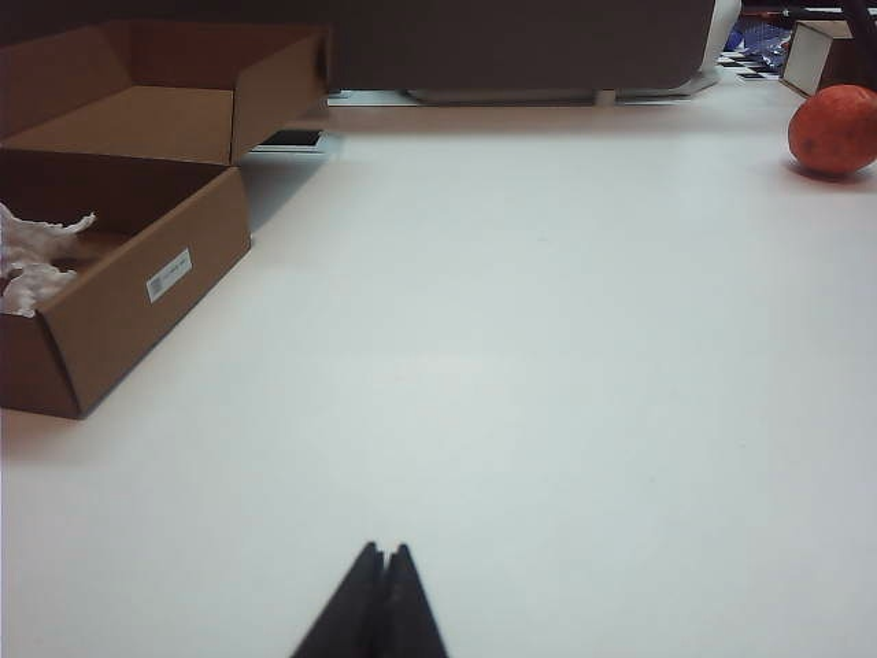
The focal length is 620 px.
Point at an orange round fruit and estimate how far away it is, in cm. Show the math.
Location: (832, 129)
Edges: (832, 87), (832, 174)
Apparent size = 174 - 87 = 87 px
True size ≈ 7.3 cm
Depth = focal length × true size / apparent size = 620 × 7.3 / 87 = 52.0 cm
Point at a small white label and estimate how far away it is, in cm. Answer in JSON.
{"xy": [174, 270], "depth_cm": 36.1}
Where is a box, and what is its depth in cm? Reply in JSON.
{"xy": [824, 58], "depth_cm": 72.7}
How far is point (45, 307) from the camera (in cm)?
27.4
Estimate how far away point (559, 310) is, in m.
0.384
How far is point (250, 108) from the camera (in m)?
0.424
